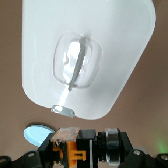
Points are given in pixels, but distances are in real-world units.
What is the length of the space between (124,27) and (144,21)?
0.03m

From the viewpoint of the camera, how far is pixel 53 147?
5.41 inches

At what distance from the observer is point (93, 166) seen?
123mm

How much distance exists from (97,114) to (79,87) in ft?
0.34

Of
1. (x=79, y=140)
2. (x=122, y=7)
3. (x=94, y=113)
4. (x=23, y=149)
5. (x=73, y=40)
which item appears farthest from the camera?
(x=23, y=149)

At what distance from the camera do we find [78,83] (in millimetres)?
342

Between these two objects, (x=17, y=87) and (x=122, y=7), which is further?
(x=17, y=87)

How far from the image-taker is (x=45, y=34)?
0.934 feet

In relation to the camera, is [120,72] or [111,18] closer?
[111,18]

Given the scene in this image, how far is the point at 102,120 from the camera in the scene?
0.63 meters

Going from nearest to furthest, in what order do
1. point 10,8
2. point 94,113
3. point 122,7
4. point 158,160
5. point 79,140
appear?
point 158,160 < point 79,140 < point 122,7 < point 94,113 < point 10,8

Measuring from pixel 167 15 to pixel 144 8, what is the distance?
183 mm

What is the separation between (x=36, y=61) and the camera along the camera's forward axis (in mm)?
325

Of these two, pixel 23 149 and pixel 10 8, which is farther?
pixel 23 149

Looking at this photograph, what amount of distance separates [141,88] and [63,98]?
0.29m

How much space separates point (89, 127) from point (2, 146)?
1.981ft

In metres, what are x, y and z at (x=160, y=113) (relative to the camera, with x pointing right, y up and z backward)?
(0.309, -0.122, -0.551)

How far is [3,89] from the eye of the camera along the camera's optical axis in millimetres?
619

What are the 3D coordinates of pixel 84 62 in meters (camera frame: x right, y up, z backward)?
(0.001, 0.045, -0.308)

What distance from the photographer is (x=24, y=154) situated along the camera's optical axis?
0.11 meters

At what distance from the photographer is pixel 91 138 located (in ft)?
0.41

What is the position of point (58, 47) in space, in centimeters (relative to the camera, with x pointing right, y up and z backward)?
(-5.2, 7.4, -29.8)

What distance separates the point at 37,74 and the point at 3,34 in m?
0.24
